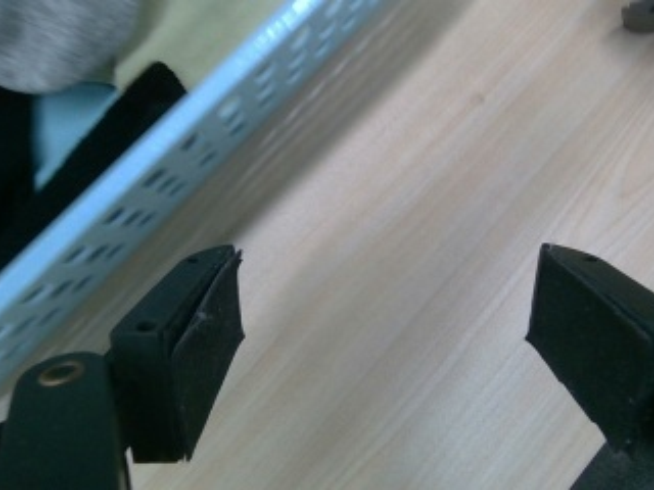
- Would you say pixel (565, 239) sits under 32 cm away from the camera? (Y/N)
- Y.
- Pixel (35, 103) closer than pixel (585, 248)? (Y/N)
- Y.
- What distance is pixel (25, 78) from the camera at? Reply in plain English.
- Around 16 cm.
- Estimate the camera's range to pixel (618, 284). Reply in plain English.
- 8 cm, roughly.
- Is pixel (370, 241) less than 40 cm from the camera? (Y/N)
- Y.
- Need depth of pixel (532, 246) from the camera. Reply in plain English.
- Pixel (532, 246) sits about 20 cm away.
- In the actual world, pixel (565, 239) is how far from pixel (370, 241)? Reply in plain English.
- Straight line: 9 cm.
